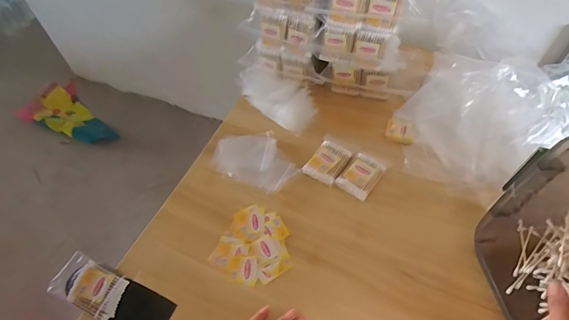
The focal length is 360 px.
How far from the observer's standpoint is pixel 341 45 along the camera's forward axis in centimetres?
62.9

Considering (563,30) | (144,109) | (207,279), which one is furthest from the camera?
(144,109)

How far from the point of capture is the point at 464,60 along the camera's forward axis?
581 mm

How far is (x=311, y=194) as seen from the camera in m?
0.597

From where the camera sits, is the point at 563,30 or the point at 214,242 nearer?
the point at 214,242

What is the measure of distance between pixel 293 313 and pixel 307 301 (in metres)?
0.031

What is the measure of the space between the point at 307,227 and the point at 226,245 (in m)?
0.130

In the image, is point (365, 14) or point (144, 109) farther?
point (144, 109)

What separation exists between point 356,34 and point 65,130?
47.38 inches

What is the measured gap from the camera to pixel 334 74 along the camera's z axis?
68.0 centimetres

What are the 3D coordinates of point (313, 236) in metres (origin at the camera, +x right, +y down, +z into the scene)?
(0.045, 0.119, 0.556)

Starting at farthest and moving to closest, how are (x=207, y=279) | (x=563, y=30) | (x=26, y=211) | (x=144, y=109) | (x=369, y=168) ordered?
(x=144, y=109), (x=26, y=211), (x=563, y=30), (x=369, y=168), (x=207, y=279)

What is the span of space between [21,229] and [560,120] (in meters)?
1.374

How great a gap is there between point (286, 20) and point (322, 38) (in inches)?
2.89

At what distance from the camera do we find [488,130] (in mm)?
559

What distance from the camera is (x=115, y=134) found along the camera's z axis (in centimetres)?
134.1

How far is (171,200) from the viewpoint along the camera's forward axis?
1.954ft

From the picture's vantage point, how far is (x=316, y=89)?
0.707 metres

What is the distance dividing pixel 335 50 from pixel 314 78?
0.243 ft

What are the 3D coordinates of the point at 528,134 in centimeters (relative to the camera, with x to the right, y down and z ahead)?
(37.1, -3.9, 53.7)

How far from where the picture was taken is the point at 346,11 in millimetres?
576

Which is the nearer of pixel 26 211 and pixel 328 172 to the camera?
pixel 328 172

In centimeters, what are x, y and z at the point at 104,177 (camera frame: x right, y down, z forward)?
(-65.6, 6.5, 133.1)
